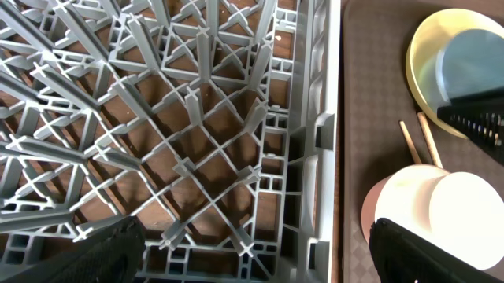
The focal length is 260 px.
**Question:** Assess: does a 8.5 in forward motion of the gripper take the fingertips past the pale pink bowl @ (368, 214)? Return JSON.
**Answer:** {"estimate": true}

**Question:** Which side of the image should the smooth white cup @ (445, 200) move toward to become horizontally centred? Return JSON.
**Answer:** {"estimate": "left"}

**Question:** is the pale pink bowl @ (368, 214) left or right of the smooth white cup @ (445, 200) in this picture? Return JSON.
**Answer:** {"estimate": "left"}

